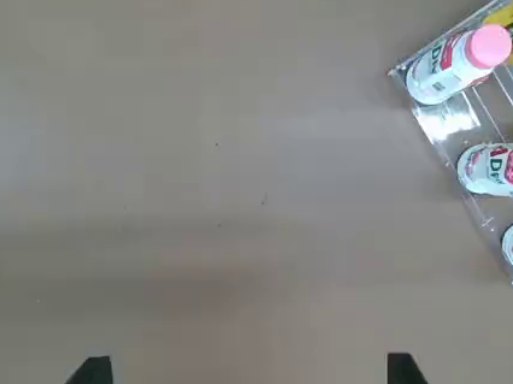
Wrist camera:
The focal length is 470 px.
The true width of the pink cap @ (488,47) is 4.1 centimetres.
